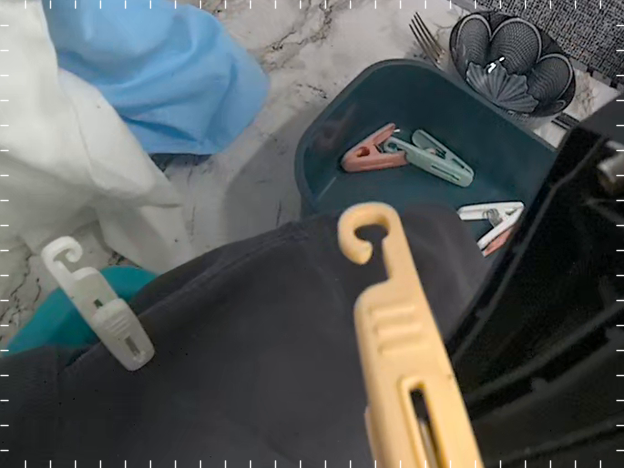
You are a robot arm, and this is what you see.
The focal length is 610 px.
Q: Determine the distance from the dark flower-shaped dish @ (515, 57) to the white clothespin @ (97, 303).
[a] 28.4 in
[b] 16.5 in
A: b
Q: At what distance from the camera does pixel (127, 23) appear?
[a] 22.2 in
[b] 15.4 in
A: b
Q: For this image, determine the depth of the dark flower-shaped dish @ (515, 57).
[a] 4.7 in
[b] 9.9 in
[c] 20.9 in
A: c
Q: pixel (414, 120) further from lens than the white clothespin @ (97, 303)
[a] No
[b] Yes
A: b
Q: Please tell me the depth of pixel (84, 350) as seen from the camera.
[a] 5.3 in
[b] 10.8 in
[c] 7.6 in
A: b
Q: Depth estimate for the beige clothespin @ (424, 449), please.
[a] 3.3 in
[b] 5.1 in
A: a
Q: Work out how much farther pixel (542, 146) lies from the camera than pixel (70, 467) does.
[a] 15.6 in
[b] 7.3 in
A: b
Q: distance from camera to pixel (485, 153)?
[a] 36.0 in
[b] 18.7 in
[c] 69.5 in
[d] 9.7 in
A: b
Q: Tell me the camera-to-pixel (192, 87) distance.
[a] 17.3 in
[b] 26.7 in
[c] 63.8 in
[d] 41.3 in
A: a
